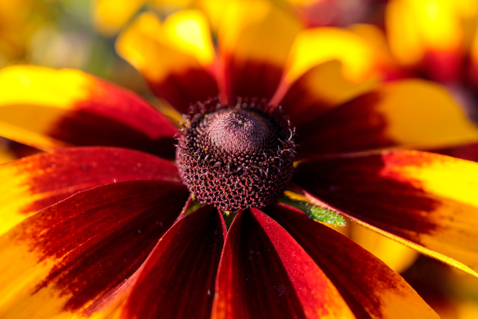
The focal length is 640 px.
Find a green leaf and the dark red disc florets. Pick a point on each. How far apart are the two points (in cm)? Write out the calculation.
Green leaf: at (313, 210), depth ≈ 9.7 cm
Dark red disc florets: at (236, 154), depth ≈ 9.6 cm
Offset in the image plane ≈ 1.4 cm
Depth offset = 9.7 - 9.6 = 0.1 cm
Total distance = sqrt(offset in the image plane^2 + depth offset^2) = sqrt(1.4^2 + 0.1^2) = 1.4 cm
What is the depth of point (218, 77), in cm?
12.3
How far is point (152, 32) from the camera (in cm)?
12.4
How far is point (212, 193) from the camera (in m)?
0.097
